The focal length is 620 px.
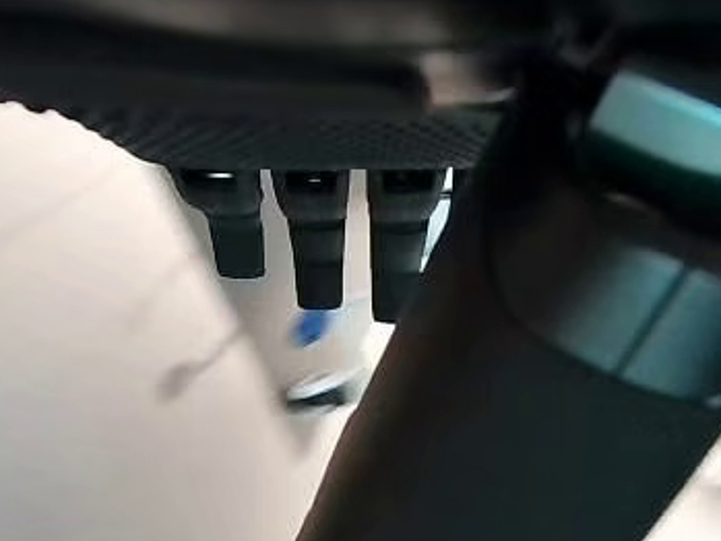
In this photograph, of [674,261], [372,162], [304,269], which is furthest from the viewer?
[304,269]

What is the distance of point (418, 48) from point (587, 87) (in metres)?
0.014

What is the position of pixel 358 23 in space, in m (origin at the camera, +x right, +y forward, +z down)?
(0.000, 0.053, -0.019)

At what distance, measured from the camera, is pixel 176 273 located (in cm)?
89.7

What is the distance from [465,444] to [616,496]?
1.3 centimetres

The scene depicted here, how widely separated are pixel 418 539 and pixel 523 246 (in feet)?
0.095

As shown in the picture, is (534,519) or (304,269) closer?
(534,519)

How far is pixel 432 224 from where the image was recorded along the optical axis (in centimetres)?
15.8

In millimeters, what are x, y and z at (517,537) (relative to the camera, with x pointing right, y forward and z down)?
(14, 53, 24)

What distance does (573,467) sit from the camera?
5.0cm

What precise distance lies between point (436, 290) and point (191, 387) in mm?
879

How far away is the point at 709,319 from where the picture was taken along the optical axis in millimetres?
44

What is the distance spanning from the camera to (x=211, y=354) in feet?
3.060

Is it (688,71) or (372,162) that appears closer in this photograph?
(688,71)

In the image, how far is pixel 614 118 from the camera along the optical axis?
0.049 m

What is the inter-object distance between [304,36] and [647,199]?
0.097 ft

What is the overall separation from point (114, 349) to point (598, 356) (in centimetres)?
79.6

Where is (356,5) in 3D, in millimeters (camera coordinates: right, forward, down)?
(0, 51, -20)

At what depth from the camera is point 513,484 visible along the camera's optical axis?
0.051 m

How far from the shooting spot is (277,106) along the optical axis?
0.202 feet

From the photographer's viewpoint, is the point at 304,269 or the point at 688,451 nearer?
the point at 688,451

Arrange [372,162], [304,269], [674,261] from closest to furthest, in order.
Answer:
[674,261] → [372,162] → [304,269]

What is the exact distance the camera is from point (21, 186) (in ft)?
2.300
